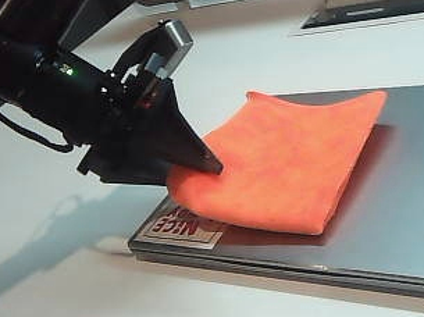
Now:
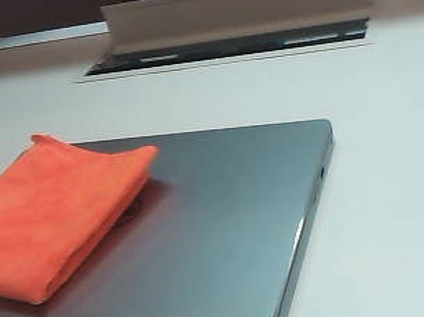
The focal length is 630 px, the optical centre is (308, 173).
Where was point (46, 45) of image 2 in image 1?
out of view
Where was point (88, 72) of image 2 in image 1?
[303, 26]
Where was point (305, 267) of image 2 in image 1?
out of view
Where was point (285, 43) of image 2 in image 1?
out of view
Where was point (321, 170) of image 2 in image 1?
out of view
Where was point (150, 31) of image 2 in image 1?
out of view
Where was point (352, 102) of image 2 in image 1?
out of view
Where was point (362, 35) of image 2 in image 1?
out of view
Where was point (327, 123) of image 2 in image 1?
out of view
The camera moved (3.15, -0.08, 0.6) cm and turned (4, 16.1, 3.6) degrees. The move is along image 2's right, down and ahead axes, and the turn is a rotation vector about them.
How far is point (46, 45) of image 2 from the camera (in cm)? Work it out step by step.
Same point in image 1: out of view, so can't triangulate
Depth by eye ≈ 97.0 cm
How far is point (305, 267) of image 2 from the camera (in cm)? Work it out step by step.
Same point in image 1: out of view, so can't triangulate
Depth by eye ≈ 44.5 cm
